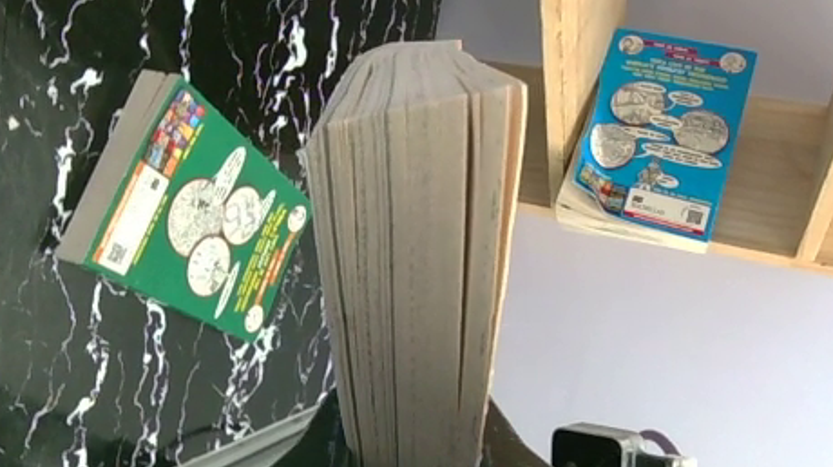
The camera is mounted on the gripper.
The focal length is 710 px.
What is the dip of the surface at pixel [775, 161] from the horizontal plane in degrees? 87 degrees.
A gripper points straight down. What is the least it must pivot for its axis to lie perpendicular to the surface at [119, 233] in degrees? 2 degrees.
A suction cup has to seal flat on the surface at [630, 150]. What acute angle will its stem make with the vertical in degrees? 82 degrees.
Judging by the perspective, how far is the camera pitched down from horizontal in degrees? 24 degrees.
